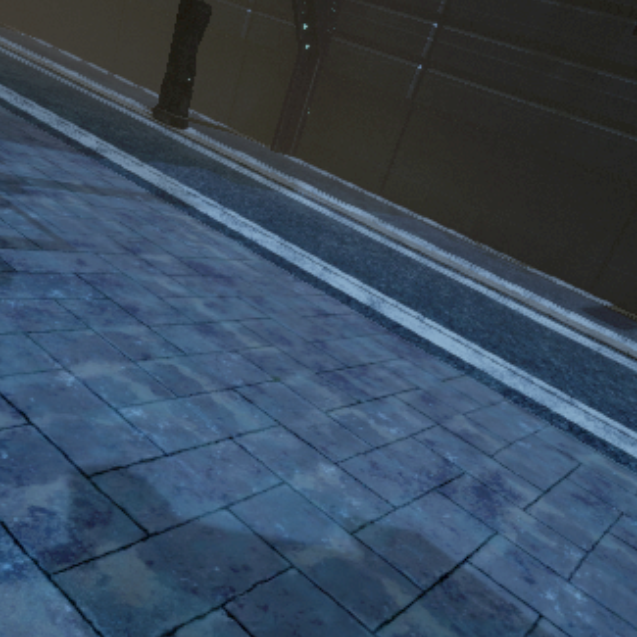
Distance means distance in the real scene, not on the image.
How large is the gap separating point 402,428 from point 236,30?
1836 cm

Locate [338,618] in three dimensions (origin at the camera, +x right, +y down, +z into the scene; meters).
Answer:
(0.07, 1.13, 2.21)

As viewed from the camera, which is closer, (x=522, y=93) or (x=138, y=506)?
(x=138, y=506)

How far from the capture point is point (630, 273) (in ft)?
45.1

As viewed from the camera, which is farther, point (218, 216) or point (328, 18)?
point (328, 18)

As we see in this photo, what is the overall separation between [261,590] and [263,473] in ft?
2.65

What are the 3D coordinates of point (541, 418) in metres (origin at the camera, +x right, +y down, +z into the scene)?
(1.87, 0.86, 5.18)

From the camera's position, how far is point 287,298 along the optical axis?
19.1 feet

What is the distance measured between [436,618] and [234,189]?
8712 mm

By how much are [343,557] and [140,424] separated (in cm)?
119

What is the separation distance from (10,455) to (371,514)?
64.1 inches

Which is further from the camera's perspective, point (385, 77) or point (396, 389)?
point (385, 77)

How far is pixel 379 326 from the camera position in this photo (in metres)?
6.04

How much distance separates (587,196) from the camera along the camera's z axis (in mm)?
14289

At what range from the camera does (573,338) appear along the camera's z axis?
883cm

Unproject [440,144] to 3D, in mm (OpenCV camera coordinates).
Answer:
(2973, -4098, 16343)

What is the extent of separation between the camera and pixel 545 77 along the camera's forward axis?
14.6m

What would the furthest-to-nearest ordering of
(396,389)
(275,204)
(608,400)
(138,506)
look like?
(275,204) > (608,400) > (396,389) > (138,506)

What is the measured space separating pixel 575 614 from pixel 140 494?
6.74ft

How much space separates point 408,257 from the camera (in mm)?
10154

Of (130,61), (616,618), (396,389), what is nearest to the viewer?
(616,618)

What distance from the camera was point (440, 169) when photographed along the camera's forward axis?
16.3 m

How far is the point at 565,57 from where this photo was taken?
14.6 metres
